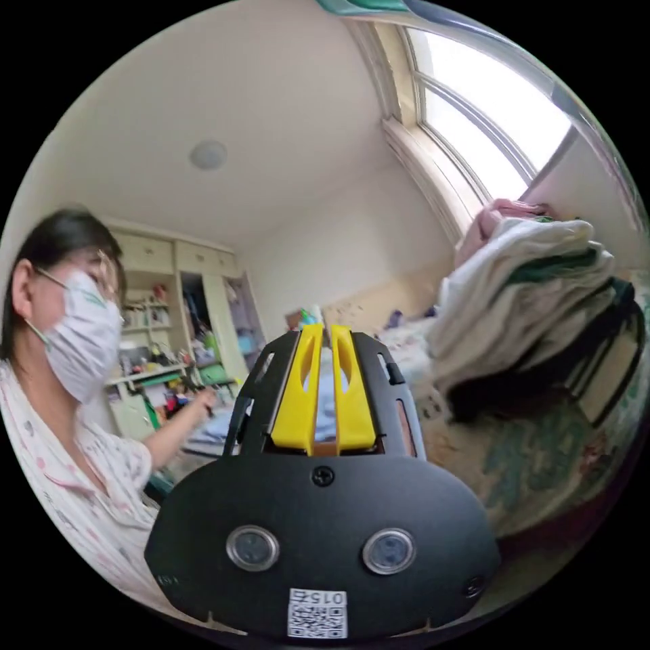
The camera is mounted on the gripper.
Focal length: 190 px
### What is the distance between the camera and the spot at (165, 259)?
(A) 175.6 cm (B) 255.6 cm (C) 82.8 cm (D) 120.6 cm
B

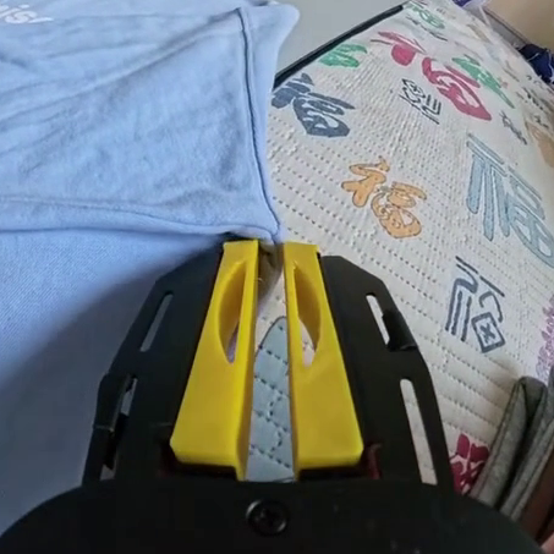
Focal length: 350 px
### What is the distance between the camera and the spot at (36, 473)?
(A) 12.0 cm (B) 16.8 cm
A

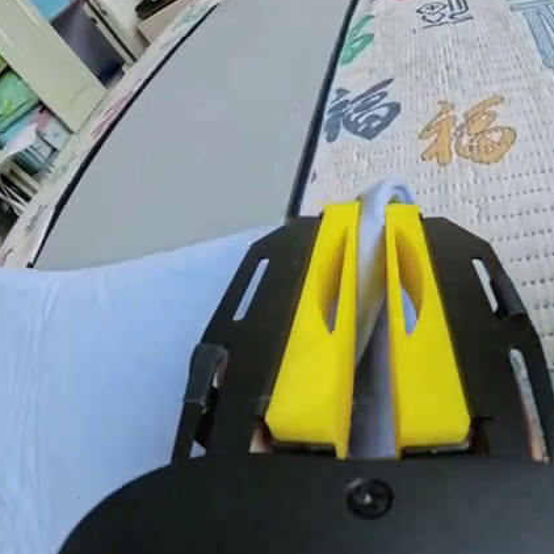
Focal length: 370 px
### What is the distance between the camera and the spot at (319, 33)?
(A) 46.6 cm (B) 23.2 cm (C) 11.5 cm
A

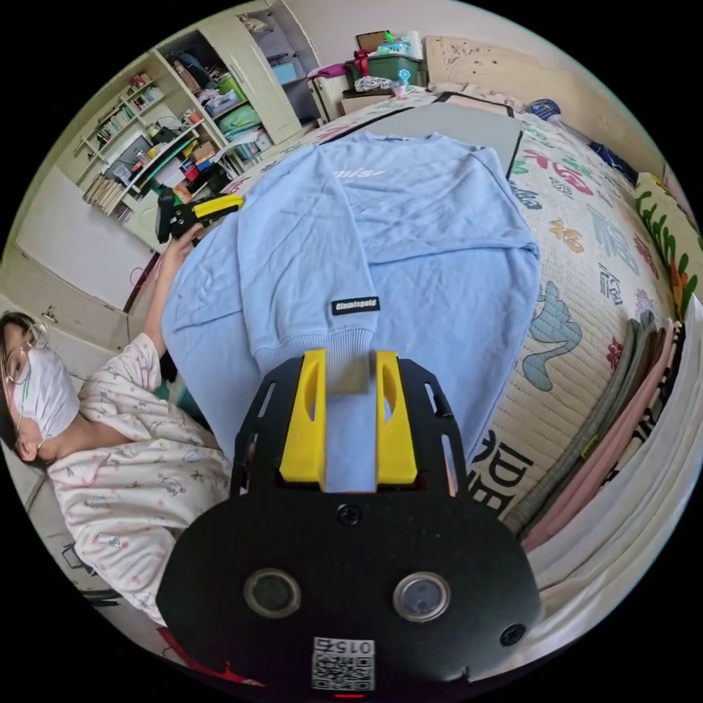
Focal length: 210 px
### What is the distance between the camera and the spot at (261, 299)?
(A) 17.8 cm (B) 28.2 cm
B

